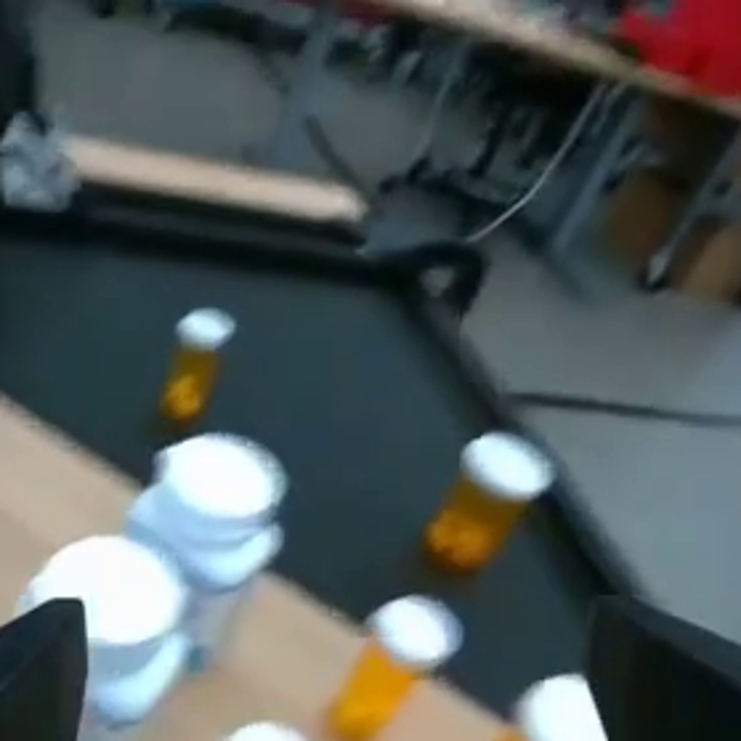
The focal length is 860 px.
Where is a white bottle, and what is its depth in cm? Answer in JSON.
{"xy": [203, 516], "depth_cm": 28.4}
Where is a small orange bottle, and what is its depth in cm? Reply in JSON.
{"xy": [415, 625], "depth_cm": 30.0}
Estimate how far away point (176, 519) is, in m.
0.290
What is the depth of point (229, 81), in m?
3.738
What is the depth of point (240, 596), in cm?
30.9
